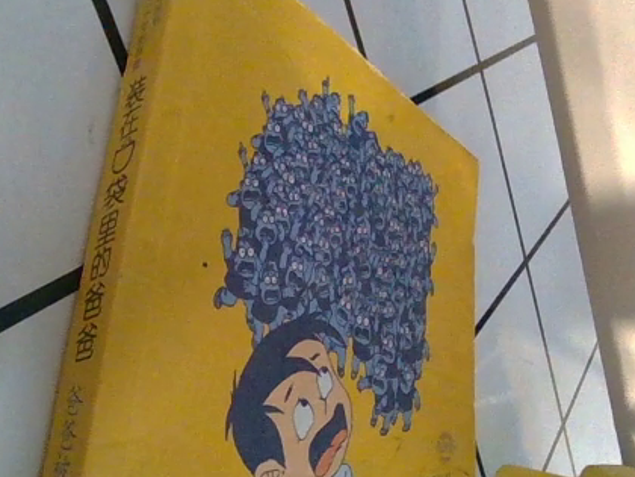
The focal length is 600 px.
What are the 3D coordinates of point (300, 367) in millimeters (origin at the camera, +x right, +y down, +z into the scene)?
(-4, 31, 143)

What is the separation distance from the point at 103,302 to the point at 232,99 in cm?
5.5

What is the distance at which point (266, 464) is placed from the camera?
0.427 feet

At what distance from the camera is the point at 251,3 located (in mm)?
144

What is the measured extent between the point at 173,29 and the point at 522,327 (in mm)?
239

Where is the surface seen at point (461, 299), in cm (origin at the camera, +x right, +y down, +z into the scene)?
(5.1, 2.2, 21.5)

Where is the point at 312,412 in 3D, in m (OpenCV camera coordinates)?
(-0.001, 0.043, 0.144)

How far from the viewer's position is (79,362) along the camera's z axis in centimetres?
10.6

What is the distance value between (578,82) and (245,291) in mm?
379

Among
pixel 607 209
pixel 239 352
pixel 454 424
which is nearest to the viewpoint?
pixel 239 352

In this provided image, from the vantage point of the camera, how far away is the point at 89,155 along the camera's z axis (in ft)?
0.397

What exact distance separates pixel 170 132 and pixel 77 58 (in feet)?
0.082

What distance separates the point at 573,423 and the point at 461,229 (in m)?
0.201

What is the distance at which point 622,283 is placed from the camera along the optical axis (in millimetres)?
473

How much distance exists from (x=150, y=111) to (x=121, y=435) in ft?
0.204

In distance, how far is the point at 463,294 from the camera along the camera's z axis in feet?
0.709

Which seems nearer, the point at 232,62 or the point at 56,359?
the point at 56,359

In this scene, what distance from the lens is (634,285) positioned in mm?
470

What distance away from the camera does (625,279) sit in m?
0.470

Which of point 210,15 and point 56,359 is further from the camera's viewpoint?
point 210,15

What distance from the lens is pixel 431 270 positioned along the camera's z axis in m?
0.200

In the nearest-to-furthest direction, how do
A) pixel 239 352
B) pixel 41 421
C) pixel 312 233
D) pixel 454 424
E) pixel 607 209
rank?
pixel 41 421
pixel 239 352
pixel 312 233
pixel 454 424
pixel 607 209

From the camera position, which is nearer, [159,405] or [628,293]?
[159,405]
